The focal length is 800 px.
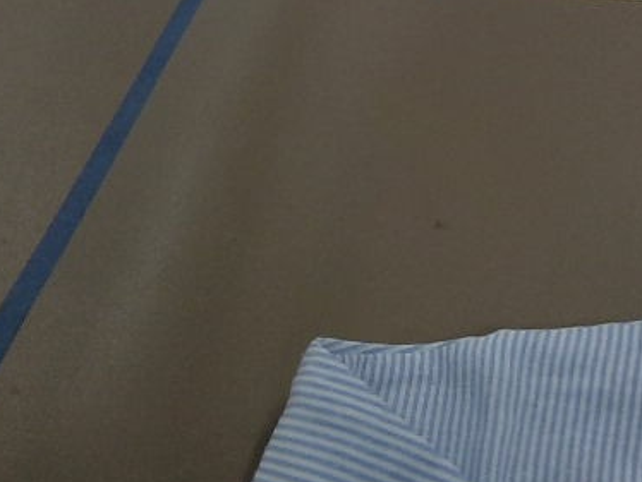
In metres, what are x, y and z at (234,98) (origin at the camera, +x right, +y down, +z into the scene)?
(-0.031, -0.051, 0.291)

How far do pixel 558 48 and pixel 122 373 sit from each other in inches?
7.27

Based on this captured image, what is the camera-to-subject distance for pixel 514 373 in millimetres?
207

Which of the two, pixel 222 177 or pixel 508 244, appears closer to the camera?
pixel 508 244

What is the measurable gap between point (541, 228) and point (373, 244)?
51mm

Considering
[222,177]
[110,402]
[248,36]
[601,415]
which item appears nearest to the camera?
[601,415]

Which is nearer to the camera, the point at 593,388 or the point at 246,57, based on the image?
the point at 593,388

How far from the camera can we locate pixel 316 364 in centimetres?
20.0

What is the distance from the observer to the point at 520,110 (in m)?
0.267

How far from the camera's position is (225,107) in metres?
0.288

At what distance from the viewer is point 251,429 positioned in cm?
21.2

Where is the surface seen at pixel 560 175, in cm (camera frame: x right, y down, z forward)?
(7.6, -2.1, 24.7)

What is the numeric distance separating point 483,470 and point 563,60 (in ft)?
0.508

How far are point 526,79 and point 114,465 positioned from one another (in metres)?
0.181

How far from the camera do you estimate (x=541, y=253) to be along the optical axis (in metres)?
0.232

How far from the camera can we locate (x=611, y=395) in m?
0.199

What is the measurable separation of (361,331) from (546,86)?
0.374 ft

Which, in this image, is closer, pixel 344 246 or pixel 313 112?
pixel 344 246

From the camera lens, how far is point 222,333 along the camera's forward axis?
231 mm

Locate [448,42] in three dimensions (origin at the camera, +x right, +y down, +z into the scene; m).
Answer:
(0.047, -0.074, 0.293)

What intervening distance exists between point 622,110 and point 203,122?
0.473ft

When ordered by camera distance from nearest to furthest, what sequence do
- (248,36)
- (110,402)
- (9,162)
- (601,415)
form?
(601,415)
(110,402)
(9,162)
(248,36)

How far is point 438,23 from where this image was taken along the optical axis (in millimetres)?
300
